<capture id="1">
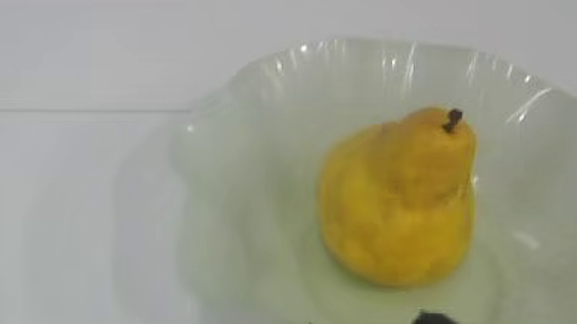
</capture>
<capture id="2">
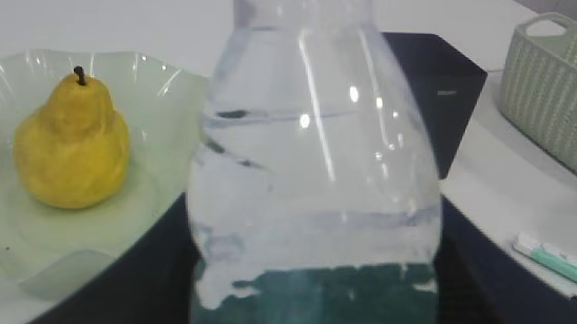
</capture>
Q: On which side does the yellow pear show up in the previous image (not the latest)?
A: right
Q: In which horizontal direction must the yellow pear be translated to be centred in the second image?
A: right
